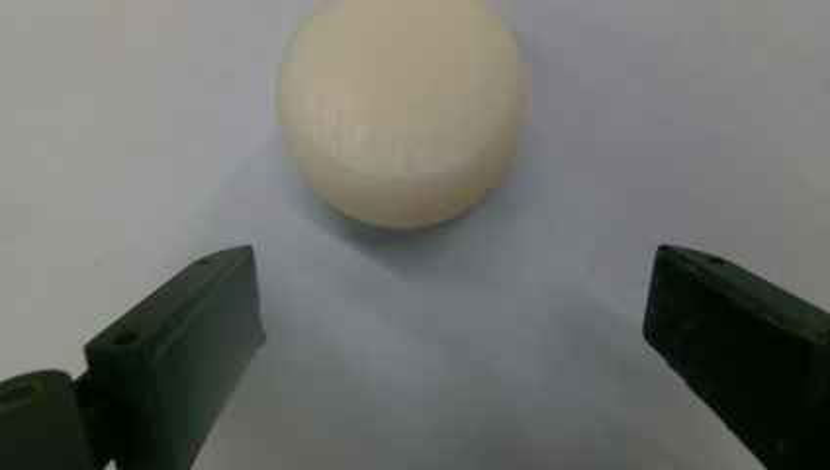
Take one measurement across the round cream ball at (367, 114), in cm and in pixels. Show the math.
Actual size ≈ 6.1 cm
Opposite edges: (278, 114), (523, 114)
Size in the image = 523 - 278 = 245 px
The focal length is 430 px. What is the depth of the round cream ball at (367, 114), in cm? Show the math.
Depth = focal length × actual size / size in the image = 430 × 6.1 / 245 = 10.7 cm
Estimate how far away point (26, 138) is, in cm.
15.0
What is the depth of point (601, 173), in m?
0.133
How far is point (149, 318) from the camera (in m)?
0.064
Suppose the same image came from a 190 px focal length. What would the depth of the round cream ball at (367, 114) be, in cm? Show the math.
Depth = focal length × actual size / size in the image = 190 × 6.1 / 245 = 4.7 cm
